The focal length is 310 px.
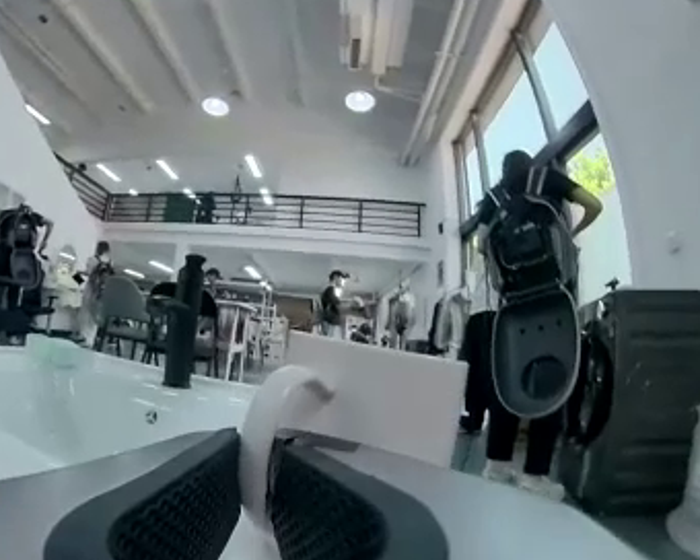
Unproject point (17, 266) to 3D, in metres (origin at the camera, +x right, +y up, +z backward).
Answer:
(-3.397, 0.134, -2.026)

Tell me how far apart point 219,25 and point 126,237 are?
14.936ft

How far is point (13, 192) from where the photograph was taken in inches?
87.94

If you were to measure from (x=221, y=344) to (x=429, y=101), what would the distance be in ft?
17.407

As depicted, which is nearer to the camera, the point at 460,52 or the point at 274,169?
the point at 460,52

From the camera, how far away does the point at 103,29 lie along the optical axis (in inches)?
135.41

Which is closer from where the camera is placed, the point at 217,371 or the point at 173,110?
the point at 217,371

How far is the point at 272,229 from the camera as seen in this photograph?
5.934m

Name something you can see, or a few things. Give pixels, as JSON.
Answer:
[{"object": "curved white handle", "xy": [268, 416]}]

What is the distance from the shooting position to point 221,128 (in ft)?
19.292

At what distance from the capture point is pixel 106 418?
0.305 m

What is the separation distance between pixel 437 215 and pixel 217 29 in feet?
16.874

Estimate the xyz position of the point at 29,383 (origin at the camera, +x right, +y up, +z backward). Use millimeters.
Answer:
(-436, -157, -273)

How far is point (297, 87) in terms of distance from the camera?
5562 millimetres

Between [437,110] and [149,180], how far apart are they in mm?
5992

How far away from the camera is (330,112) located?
6272 millimetres

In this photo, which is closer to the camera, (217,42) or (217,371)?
(217,371)

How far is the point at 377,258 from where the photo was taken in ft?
20.246
